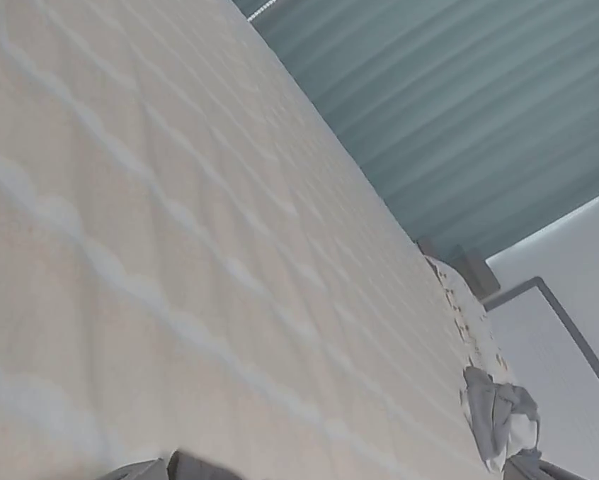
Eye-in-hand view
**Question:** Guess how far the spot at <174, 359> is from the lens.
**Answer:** About 17.0 cm

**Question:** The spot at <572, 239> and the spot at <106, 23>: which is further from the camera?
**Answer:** The spot at <572, 239>

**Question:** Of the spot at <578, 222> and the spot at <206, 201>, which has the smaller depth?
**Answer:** The spot at <206, 201>

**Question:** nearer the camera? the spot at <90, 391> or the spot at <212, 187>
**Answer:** The spot at <90, 391>

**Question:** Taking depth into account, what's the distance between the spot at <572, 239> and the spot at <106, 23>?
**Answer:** About 218.1 cm

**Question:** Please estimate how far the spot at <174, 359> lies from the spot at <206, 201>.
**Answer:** About 13.8 cm

